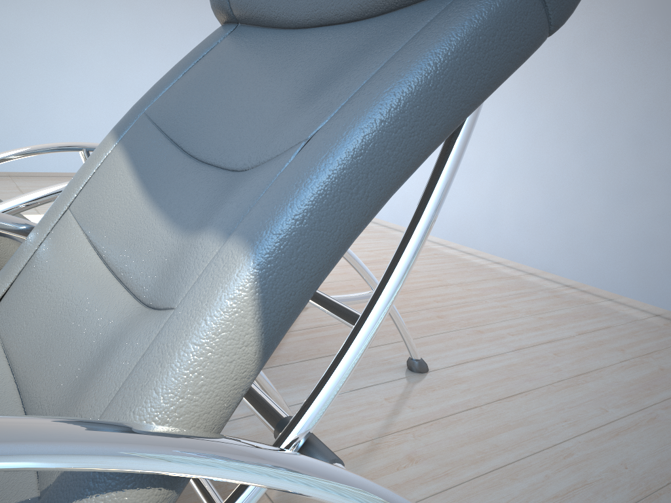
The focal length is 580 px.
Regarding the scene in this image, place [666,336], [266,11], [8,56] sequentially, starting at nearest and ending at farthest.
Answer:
[266,11] → [666,336] → [8,56]

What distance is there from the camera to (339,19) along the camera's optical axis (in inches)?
31.3

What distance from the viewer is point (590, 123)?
10.0ft

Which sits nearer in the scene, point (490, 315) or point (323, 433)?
point (323, 433)

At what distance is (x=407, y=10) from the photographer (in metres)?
0.67

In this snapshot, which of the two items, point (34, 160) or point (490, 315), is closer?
point (490, 315)

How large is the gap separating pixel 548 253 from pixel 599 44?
1.14 m

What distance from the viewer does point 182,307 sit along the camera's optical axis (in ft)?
1.65

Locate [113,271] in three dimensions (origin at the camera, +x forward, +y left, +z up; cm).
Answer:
(80, 31, -3)

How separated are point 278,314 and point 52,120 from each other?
583 centimetres

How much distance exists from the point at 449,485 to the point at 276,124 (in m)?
1.05

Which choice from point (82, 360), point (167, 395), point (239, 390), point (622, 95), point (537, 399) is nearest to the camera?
point (167, 395)

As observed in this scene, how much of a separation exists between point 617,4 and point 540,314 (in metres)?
1.60

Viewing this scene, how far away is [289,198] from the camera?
0.49 metres

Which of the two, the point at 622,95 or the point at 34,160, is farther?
the point at 34,160

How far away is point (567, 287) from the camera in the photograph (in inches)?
127

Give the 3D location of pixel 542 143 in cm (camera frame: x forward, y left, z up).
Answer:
(331, -118, 62)

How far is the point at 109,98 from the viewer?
576 cm

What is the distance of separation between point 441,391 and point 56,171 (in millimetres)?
5021

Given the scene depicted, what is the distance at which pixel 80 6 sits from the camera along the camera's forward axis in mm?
5423

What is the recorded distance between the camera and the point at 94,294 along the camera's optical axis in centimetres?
78

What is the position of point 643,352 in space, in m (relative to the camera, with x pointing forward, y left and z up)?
(2.34, -1.24, -0.41)

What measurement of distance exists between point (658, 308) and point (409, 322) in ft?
4.32
